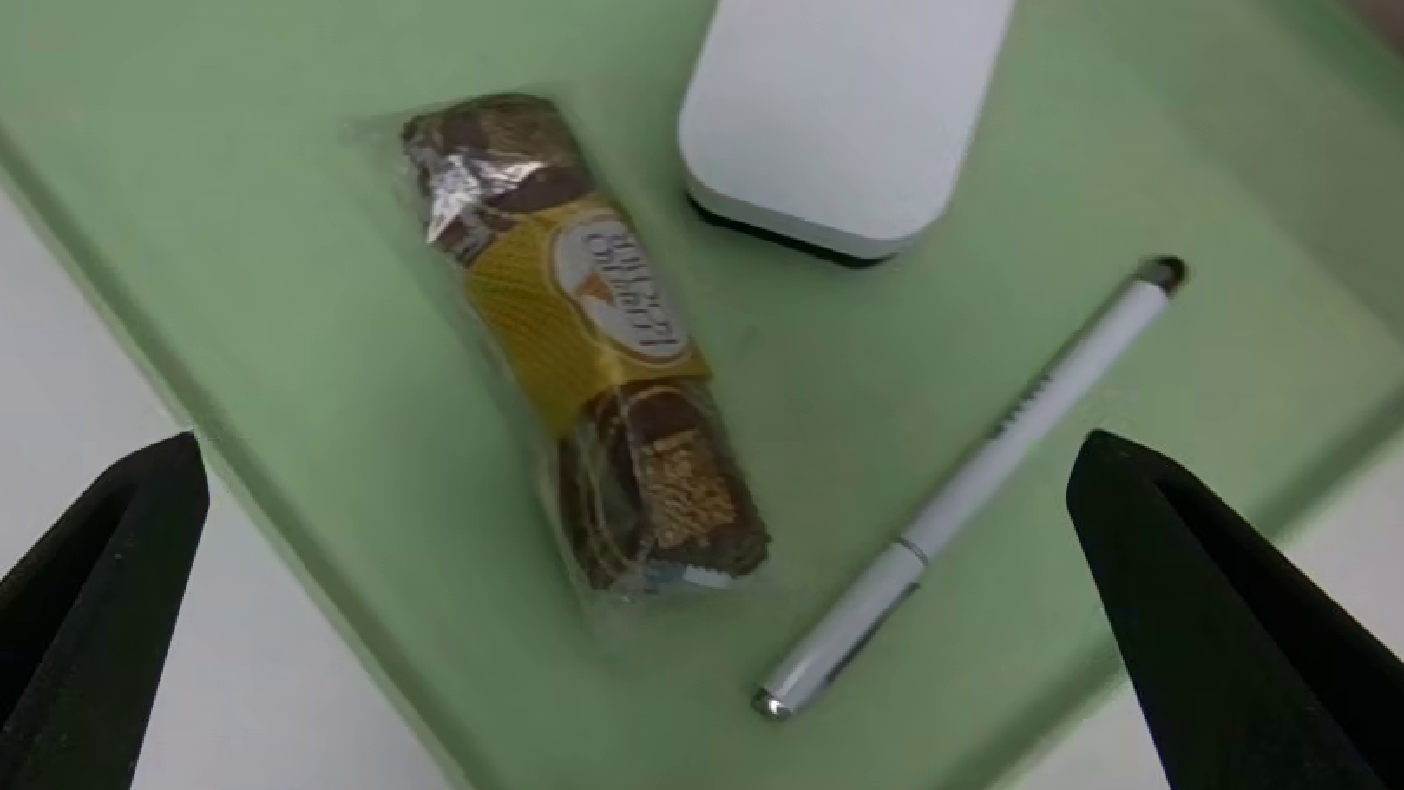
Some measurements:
How wide must the gripper open to fit around the snack at pixel [662, 530]? -> 4 cm.
Who's closer to the camera, the snack at pixel [662, 530] or the tray at pixel [160, 39]? -> The snack.
Give me a length estimate for the snack at pixel [662, 530]. -> 11 cm.
Now find how far the snack at pixel [662, 530] is from the tray at pixel [160, 39]. -> 18 cm.
